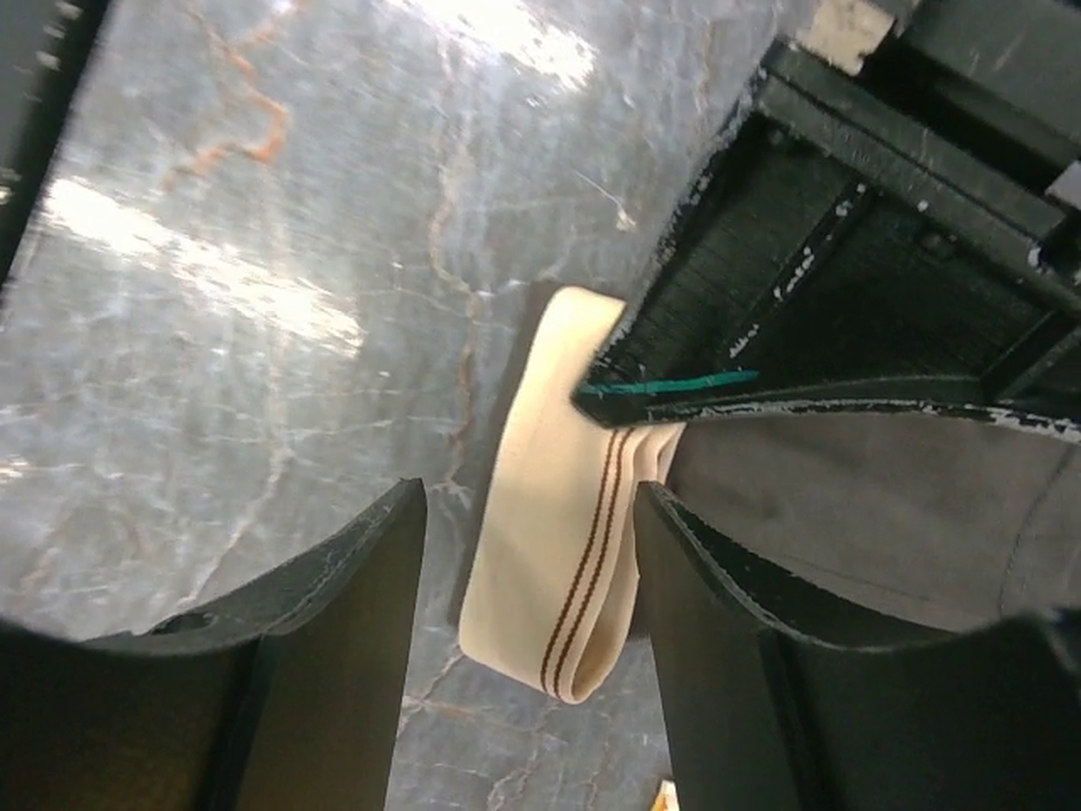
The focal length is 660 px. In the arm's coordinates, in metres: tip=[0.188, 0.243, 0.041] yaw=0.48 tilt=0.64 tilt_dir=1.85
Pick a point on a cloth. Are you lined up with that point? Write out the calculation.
Cloth: pixel (553, 578)
Going straight down, the gripper lands at: (517, 469)
Error right in the image ≈ 0.007 m
Error up in the image ≈ -0.025 m
Image right, in the arm's axes = (cos(yaw), sin(yaw)) = (cos(0.48), sin(0.48)) = (0.887, 0.462)
Image up, in the arm's axes = (-sin(yaw), cos(yaw)) = (-0.462, 0.887)
Move = error right × image right + error up × image up = 0.007 × (0.887, 0.462) + (-0.025) × (-0.462, 0.887) = (0.018, -0.019) m
Target = tip + move = (0.188, 0.243) + (0.018, -0.019) = (0.206, 0.224) m
Distance to move = √(0.018² + (-0.019)²) = 0.026 m
Lined up (within 0.02 m)? 0.026 ≥ 0.02, so no
